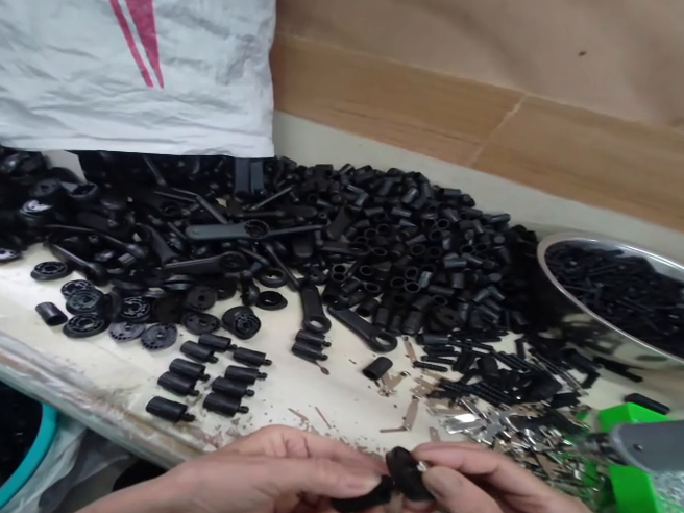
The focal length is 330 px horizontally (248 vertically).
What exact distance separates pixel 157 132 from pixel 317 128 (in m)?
0.297

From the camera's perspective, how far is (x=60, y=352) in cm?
23.5

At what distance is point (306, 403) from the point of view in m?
0.273

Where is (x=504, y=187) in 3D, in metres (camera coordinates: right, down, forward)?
(0.230, -0.127, 0.582)

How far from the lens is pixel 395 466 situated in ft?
0.534

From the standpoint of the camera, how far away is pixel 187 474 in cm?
13.2

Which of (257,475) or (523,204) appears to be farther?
(523,204)

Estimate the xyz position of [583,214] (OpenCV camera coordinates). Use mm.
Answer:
(335, -69, 579)

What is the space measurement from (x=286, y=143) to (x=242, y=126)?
8.09 inches

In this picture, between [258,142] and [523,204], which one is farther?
[523,204]

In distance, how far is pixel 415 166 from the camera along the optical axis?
593mm

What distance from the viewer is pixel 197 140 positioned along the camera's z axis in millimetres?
409

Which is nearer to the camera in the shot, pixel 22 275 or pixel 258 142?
pixel 22 275

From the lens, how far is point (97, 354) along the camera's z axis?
0.804ft

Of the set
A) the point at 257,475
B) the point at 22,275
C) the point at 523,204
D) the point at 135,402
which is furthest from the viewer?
the point at 523,204

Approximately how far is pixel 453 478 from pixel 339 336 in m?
0.208

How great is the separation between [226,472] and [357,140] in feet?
1.993

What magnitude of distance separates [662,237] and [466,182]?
0.277 m

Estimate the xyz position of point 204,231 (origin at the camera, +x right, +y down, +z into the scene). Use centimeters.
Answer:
(-15.1, -3.6, 34.4)

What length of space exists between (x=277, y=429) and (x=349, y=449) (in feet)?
0.155

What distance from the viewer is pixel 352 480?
0.499 ft

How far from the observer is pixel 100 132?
35.1 centimetres

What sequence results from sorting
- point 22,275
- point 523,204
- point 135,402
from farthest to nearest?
1. point 523,204
2. point 22,275
3. point 135,402
